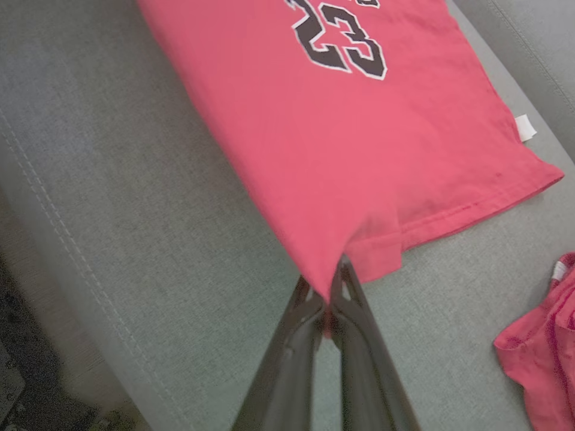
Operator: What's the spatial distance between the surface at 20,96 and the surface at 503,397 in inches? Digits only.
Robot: 15.5
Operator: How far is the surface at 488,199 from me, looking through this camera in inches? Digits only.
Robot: 9.3
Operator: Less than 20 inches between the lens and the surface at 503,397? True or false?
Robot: True.
